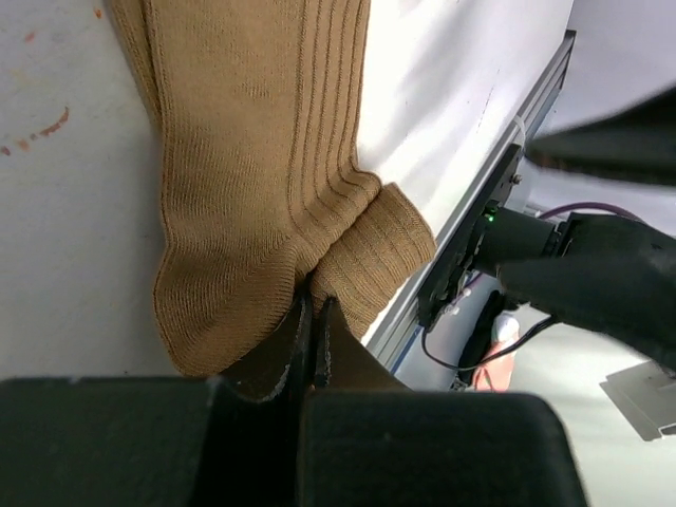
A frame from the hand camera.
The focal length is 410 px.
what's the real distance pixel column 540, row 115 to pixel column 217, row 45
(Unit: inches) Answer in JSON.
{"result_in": 18.8}
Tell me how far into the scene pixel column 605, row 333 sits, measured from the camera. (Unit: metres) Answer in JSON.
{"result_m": 0.143}
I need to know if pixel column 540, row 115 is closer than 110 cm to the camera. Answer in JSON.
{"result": true}
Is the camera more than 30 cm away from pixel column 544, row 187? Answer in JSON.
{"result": true}
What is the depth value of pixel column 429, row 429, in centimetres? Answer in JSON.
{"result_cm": 3.1}
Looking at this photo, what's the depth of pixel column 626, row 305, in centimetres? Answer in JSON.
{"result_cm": 14.6}
